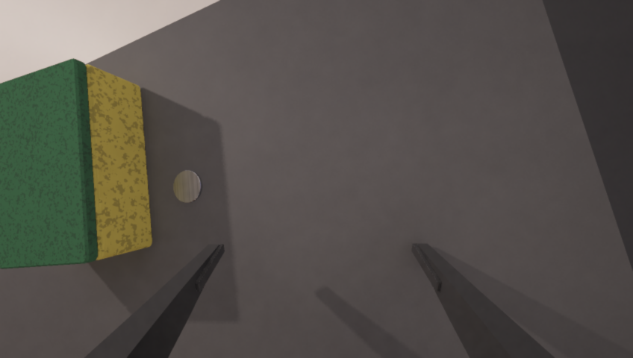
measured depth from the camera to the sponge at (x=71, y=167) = 13.1 cm.
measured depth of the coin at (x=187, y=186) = 15.7 cm.
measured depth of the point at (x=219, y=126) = 15.5 cm.
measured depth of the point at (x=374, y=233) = 12.9 cm.
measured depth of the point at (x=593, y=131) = 62.6 cm.
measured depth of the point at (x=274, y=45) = 14.7 cm.
